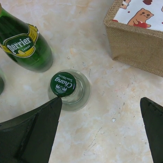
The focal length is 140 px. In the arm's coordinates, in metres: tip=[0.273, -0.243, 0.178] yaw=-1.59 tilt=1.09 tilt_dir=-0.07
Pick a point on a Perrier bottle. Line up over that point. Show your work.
Perrier bottle: at (22, 43)
Going straight down, the gripper lands at: (95, 107)
Gap right in the picture ≈ -0.108 m
Gap up in the picture ≈ 0.081 m
Picture right, in the arm's axes = (cos(yaw), sin(yaw)) = (cos(-1.59), sin(-1.59)) = (-0.019, -1.000)
Picture up, in the arm's axes = (-sin(yaw), cos(yaw)) = (1.000, -0.019)
Move = gap right × picture right + gap up × picture up = -0.108 × (-0.019, -1.000) + 0.081 × (1.000, -0.019) = (0.083, 0.106) m
New position = tip + move = (0.273, -0.243) + (0.083, 0.106) = (0.356, -0.137) m
Length of the move = √(0.083² + 0.106²) = 0.135 m
Already lined up (within 0.02 m)? 0.135 ≥ 0.02, so no
